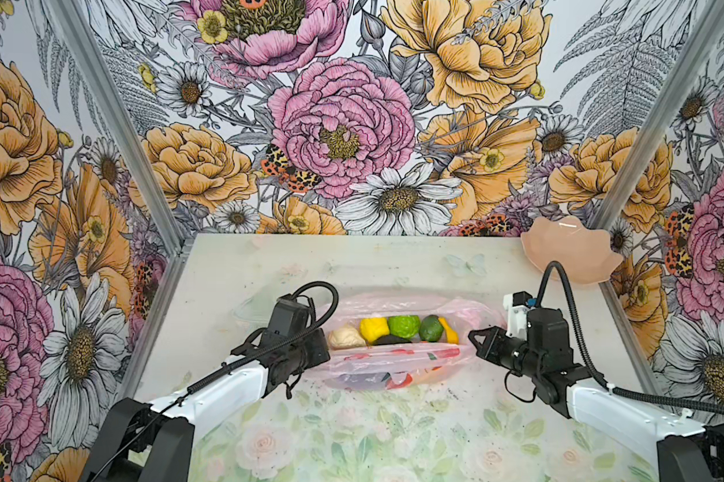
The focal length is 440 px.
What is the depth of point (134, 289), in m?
1.06
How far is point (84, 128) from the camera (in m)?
0.87
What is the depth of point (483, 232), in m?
1.28
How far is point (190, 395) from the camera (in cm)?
51.7
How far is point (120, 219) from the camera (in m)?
1.01
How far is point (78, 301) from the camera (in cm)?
85.7
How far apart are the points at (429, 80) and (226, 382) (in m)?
0.74
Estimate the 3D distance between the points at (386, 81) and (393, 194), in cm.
29.7
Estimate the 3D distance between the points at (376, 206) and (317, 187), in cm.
17.0
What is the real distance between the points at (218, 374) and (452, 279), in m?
0.74
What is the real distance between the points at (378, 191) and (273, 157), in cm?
27.7
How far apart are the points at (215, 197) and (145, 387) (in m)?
0.51
